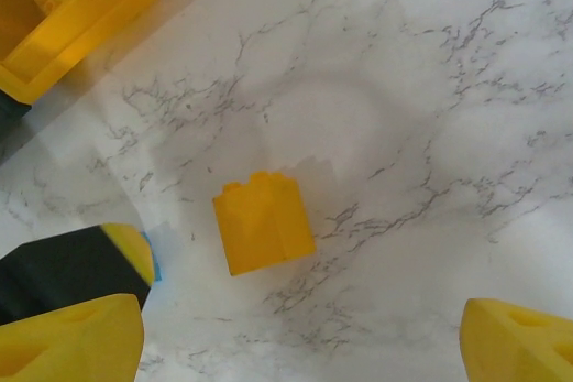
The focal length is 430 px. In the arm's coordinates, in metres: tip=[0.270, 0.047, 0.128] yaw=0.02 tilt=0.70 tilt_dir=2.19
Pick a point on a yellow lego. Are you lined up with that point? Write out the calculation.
Yellow lego: pixel (264, 221)
Where the gripper would land if it went straight down: (411, 261)
Gap right in the picture ≈ -0.058 m
Gap up in the picture ≈ 0.018 m
Picture right, in the arm's axes = (cos(yaw), sin(yaw)) = (cos(0.02), sin(0.02)) = (1.000, 0.020)
Picture up, in the arm's axes = (-sin(yaw), cos(yaw)) = (-0.020, 1.000)
Move = gap right · picture right + gap up · picture up = -0.058 · (1.000, 0.020) + 0.018 · (-0.020, 1.000) = (-0.058, 0.017) m
Goal = tip + move = (0.270, 0.047) + (-0.058, 0.017) = (0.212, 0.064) m
Length of the move = √((-0.058)² + 0.017²) = 0.060 m
Lined up (within 0.02 m)? 0.060 ≥ 0.02, so no
